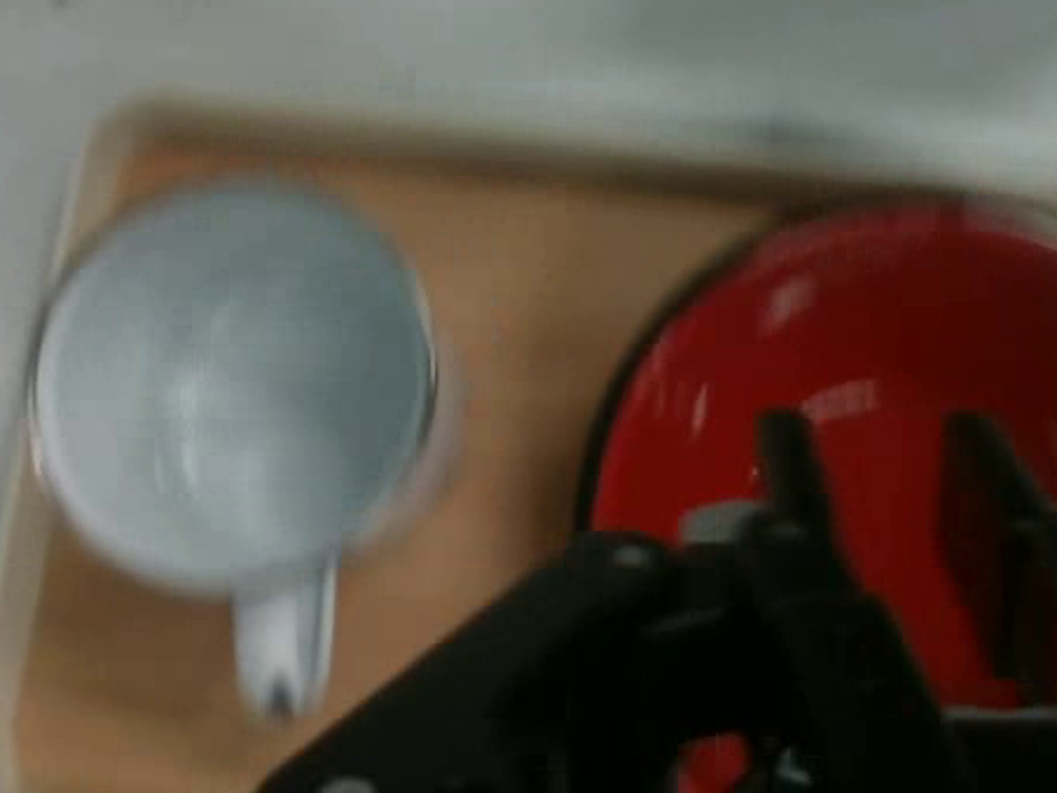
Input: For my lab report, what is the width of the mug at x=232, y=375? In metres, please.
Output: approximately 0.083 metres
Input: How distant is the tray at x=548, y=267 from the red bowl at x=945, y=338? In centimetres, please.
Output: approximately 11.0 centimetres
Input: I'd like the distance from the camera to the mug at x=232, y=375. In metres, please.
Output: approximately 0.342 metres
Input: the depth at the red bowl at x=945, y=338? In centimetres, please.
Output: approximately 35.9 centimetres
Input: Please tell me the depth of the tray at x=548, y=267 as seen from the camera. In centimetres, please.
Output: approximately 39.2 centimetres
